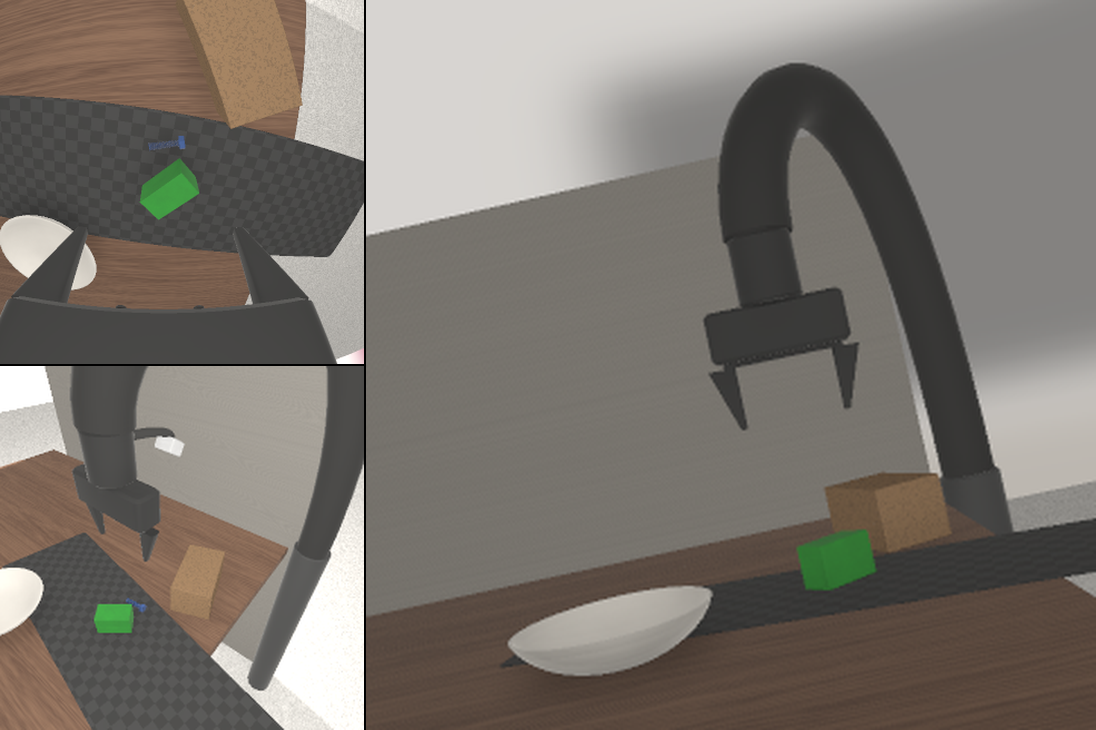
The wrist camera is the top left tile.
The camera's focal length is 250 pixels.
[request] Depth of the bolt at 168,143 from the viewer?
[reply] Approximately 30.0 centimetres.
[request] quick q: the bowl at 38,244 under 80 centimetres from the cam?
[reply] Yes.
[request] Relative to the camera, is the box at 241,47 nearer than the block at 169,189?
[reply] Yes.
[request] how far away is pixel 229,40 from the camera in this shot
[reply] The depth is 19.3 centimetres.
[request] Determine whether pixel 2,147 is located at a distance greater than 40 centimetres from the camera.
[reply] No.
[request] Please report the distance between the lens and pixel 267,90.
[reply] I'd estimate 21.7 centimetres.
